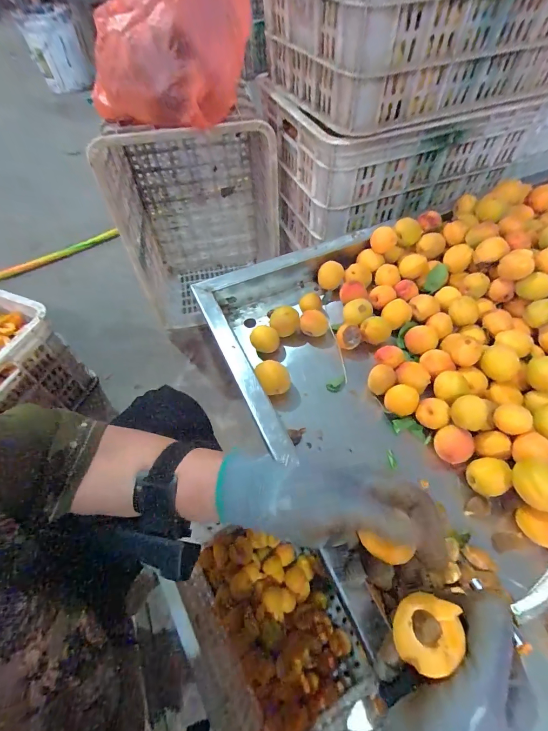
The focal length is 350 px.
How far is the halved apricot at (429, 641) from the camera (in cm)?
22.4
